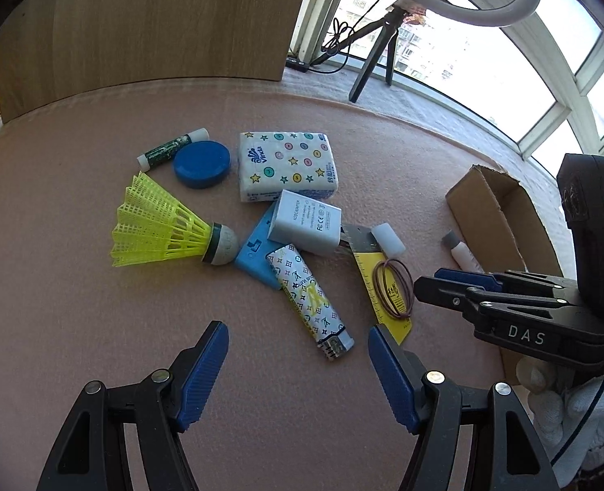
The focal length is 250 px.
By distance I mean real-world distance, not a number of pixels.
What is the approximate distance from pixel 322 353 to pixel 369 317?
4.6 cm

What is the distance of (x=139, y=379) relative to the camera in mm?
116

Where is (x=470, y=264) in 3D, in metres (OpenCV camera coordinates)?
(0.176, 0.017, 0.220)

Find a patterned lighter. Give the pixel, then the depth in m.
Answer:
(310, 302), 0.157 m

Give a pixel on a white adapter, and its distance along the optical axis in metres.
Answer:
(306,222), 0.169 metres

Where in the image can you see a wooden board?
(154,32)

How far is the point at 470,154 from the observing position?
40.1 cm

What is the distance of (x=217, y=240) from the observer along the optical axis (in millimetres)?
149

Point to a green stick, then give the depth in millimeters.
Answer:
(173, 147), 189 millimeters

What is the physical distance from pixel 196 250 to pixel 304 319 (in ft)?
0.263

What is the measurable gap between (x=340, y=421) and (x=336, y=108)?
1.159 ft

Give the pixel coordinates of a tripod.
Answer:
(379, 44)

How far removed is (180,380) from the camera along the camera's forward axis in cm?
6.8

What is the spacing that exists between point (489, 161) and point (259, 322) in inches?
22.49

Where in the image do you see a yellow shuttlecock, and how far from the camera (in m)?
(162, 225), 0.126 m

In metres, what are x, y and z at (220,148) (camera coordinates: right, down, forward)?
(-0.071, -0.085, 0.202)

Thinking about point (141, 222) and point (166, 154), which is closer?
point (141, 222)

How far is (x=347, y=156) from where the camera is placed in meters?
0.263

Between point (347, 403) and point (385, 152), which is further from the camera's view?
point (385, 152)

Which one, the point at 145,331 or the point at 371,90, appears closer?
the point at 145,331

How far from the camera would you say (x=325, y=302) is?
0.163 metres

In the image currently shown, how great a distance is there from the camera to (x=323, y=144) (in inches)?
7.70

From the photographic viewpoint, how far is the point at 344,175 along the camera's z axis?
0.804ft
